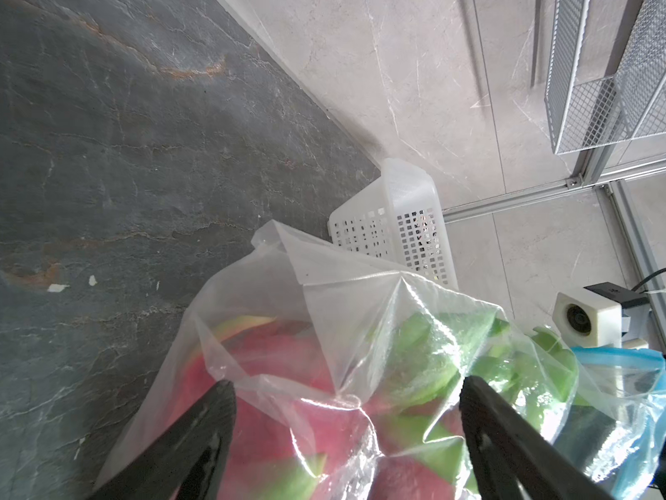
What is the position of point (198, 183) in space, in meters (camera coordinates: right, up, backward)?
(-0.107, 0.050, -0.228)

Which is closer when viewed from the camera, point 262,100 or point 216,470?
point 216,470

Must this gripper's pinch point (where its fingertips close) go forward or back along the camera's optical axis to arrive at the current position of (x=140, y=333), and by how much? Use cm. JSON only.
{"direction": "forward", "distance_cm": 8.3}

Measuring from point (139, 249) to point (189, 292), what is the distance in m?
0.04

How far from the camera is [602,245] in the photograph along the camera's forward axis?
69.0 centimetres

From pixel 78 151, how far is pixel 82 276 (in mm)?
68

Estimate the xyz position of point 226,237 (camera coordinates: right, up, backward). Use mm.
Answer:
(-89, 11, -240)

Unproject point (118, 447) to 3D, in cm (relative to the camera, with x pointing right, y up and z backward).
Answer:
(-11.6, -10.1, -16.3)

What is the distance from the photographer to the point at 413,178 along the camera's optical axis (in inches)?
15.94

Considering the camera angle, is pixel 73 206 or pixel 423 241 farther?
pixel 423 241

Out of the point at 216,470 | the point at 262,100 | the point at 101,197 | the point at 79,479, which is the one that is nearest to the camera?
the point at 216,470

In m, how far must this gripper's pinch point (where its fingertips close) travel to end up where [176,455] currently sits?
0.05

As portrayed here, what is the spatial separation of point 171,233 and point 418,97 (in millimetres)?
420

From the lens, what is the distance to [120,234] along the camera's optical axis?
0.589 ft

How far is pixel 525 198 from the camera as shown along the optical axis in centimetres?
79.3

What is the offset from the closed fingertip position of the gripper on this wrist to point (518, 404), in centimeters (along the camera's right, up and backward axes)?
(8.5, -2.4, -3.8)

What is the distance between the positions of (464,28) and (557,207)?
0.65 meters

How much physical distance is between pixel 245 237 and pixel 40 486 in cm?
17.1

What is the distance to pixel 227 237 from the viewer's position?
0.24m

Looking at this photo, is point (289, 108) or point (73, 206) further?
point (289, 108)

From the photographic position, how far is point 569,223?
741 mm

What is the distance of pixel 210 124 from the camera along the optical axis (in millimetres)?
246

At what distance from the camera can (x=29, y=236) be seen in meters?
0.15

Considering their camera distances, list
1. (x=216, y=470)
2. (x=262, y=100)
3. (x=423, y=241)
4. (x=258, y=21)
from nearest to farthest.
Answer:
(x=216, y=470)
(x=262, y=100)
(x=258, y=21)
(x=423, y=241)

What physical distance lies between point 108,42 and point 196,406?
0.754 feet

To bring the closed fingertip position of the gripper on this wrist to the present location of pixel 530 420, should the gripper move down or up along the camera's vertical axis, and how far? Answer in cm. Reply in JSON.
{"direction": "down", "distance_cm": 3.2}

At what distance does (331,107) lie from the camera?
46.1 cm
